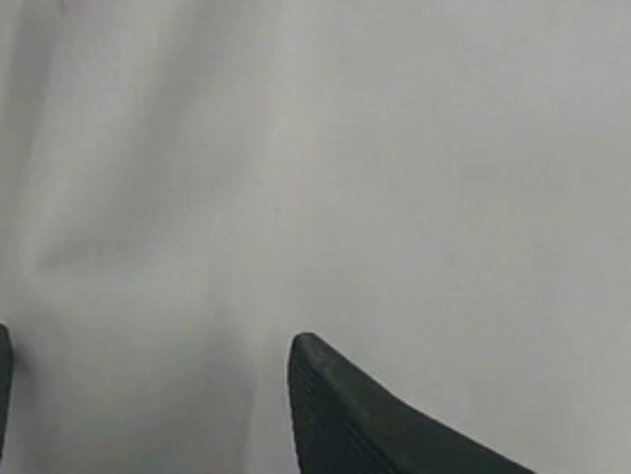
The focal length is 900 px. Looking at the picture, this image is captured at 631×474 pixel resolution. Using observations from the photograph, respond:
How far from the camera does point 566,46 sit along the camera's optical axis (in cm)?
17.1

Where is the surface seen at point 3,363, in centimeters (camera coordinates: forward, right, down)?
(14.2, -5.1, 2.1)

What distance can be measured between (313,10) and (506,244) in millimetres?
56

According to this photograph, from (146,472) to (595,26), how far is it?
11.4 centimetres

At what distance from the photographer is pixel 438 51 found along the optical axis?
6.69 inches

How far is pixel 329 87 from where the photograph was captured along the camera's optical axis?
168mm

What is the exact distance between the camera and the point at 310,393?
13.2 centimetres

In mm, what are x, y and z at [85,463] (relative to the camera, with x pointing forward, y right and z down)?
(157, -41, 41)

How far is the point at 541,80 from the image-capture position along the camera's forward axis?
171 mm

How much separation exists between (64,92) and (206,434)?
0.219 ft

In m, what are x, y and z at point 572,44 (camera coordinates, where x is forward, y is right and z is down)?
(0.171, 0.045, -0.035)

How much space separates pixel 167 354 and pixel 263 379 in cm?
1.9

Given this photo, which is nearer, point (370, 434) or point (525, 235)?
point (370, 434)

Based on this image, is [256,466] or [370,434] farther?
[256,466]

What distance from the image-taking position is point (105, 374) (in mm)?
155

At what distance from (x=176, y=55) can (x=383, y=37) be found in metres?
0.039

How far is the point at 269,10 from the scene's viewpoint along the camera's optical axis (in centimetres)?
16.5

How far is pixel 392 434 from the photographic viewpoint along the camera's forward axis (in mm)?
100

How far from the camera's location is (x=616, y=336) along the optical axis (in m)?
0.174

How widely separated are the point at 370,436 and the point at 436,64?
90 mm
